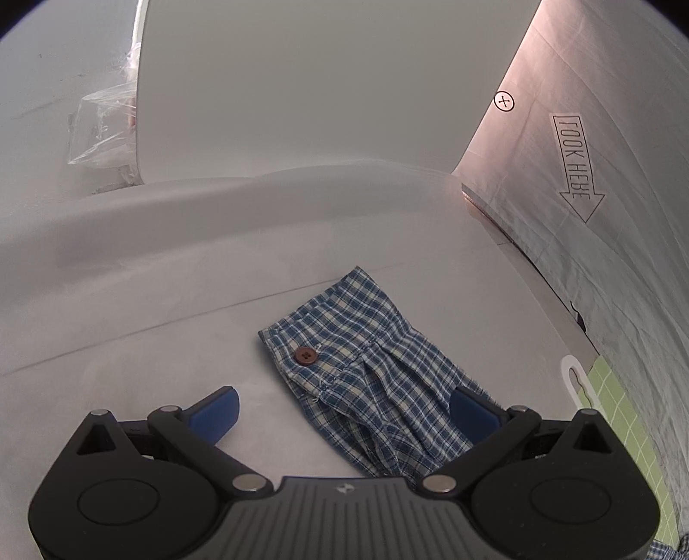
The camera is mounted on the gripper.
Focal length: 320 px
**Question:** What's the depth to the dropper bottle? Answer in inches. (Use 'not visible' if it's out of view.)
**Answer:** not visible

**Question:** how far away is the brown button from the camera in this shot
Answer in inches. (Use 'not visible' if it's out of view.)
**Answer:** 7.2

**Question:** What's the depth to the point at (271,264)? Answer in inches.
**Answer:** 9.0

